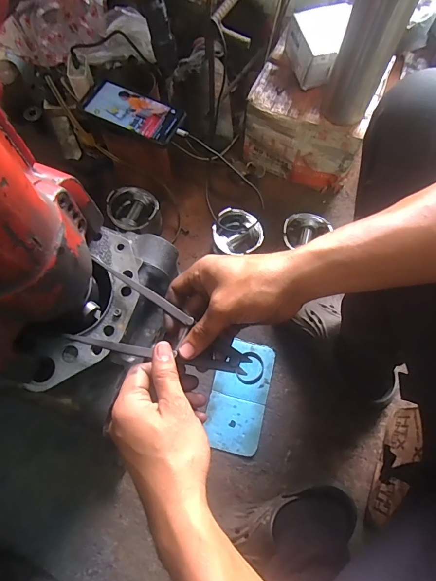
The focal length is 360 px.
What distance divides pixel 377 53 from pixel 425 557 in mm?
603

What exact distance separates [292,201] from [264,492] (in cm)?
57.1

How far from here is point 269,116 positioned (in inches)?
26.05

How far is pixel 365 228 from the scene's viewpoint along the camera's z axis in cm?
30.3

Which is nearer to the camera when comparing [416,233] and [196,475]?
[196,475]

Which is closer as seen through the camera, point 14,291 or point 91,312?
point 14,291

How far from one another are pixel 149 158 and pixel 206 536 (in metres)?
0.578

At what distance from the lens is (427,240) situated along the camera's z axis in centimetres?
28.9

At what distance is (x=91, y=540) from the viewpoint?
0.575 meters

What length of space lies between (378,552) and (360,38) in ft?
2.022

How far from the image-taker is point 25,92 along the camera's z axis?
0.811m

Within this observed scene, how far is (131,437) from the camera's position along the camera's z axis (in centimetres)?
26.9

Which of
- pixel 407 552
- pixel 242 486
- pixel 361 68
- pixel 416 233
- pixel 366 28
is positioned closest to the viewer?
pixel 416 233

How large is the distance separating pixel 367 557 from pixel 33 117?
3.016 feet

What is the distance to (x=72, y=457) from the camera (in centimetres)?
62.4

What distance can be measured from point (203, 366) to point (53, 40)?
810mm

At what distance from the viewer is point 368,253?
298 millimetres

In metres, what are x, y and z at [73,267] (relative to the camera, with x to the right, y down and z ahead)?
(-0.113, -0.018, 0.282)

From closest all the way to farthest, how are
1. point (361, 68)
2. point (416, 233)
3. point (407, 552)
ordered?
point (416, 233), point (407, 552), point (361, 68)

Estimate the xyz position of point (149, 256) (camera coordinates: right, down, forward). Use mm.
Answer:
(-78, -39, 410)

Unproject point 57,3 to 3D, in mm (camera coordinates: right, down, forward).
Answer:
(-323, -578, 731)

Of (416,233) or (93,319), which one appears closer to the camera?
(416,233)

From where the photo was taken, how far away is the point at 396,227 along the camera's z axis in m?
0.294
